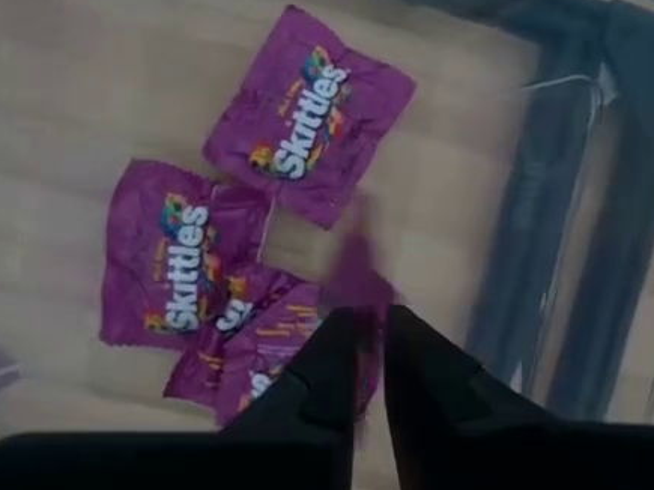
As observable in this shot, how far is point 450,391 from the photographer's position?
0.068 m

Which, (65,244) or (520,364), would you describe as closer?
(65,244)

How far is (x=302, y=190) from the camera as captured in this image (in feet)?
0.743

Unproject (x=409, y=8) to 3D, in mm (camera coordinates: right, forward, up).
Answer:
(40, 238, 115)

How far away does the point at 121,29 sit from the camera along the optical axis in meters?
0.217

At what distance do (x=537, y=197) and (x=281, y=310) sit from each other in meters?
0.141

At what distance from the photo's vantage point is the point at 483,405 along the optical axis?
64mm

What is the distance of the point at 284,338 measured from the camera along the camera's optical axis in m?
0.218

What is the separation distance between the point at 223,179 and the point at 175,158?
2.4 cm

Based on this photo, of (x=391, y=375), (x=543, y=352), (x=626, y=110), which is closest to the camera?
(x=391, y=375)

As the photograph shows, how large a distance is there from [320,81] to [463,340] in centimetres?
14.8

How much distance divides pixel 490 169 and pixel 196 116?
0.148 meters

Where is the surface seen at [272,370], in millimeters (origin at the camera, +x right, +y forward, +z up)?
(-24, 218, -56)

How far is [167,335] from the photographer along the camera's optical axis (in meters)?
0.224

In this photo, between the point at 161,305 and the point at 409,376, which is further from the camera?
the point at 161,305

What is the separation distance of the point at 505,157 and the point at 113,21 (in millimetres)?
199

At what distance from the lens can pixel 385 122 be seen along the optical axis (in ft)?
0.768

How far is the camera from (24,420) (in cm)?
22.4

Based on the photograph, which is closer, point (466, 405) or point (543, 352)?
point (466, 405)

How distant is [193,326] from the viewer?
8.72 inches

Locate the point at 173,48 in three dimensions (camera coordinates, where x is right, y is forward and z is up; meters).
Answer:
(-0.071, 0.222, 0.090)

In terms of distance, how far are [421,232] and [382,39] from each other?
9.6 cm

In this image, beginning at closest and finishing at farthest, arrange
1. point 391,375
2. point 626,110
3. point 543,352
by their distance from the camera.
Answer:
1. point 391,375
2. point 626,110
3. point 543,352
